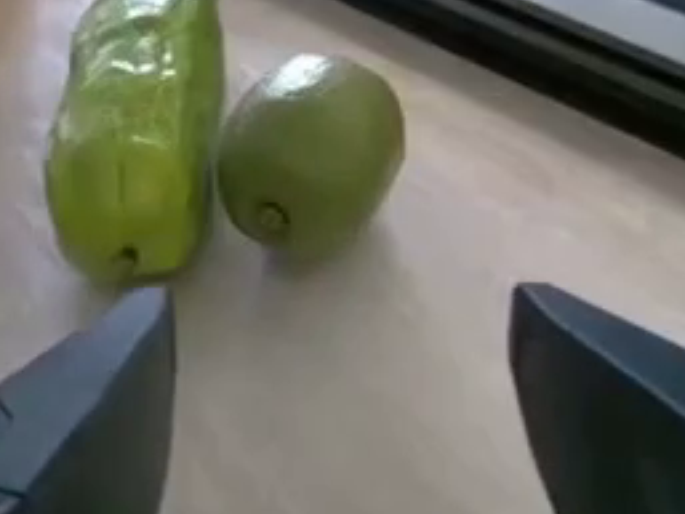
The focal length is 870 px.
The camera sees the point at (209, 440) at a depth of 20.9 centimeters.
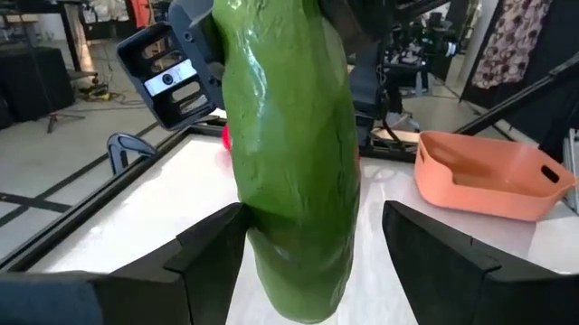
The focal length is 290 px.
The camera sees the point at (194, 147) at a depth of 58.5 centimeters.
